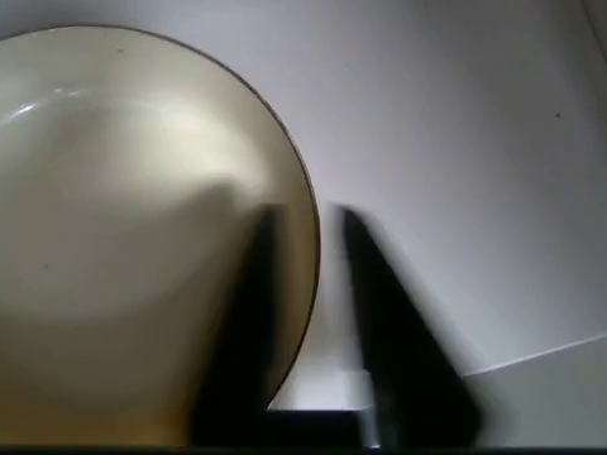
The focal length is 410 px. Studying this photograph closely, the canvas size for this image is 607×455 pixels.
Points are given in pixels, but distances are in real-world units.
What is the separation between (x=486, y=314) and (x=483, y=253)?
0.080 feet

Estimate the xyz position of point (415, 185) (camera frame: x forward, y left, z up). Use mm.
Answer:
(178, -48, 18)

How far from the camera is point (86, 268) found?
0.155 metres

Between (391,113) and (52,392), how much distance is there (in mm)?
175

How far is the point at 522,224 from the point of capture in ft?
0.576

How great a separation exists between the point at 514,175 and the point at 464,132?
28 millimetres

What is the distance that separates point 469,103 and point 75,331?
0.189 metres

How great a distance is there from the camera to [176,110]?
0.496 ft

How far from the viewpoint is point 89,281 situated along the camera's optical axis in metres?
0.155

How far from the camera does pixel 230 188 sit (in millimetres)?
154

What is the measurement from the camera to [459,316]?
16.8cm

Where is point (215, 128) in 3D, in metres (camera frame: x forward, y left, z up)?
(0.150, 0.032, 0.037)

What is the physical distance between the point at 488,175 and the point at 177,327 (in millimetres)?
143

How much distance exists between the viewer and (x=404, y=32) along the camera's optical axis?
181mm

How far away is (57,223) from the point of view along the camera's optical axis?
0.502 ft

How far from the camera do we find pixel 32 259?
15.2 centimetres

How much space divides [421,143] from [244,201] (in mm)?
82

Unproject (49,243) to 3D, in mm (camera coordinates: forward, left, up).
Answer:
(153, 98, -6)
